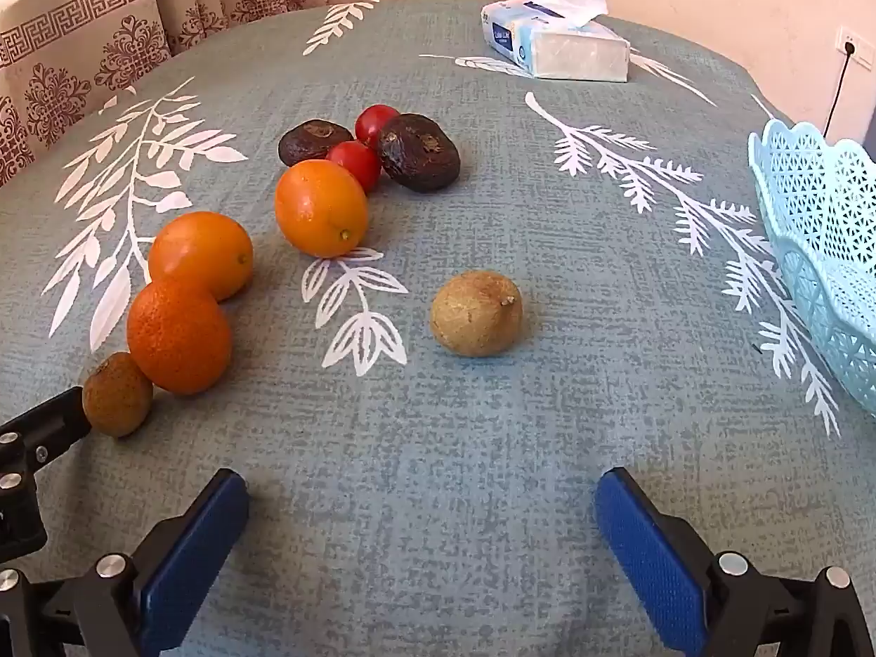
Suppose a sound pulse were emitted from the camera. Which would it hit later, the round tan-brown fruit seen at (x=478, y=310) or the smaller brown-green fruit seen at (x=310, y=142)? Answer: the smaller brown-green fruit
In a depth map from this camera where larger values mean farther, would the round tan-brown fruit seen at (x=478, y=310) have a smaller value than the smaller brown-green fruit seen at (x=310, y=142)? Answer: yes
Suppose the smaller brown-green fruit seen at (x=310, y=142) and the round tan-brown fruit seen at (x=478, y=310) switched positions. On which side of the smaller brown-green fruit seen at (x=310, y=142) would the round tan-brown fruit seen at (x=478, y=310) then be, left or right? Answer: left
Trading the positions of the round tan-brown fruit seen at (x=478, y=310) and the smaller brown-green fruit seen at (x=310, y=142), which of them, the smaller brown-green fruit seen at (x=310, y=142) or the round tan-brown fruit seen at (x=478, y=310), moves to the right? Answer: the smaller brown-green fruit
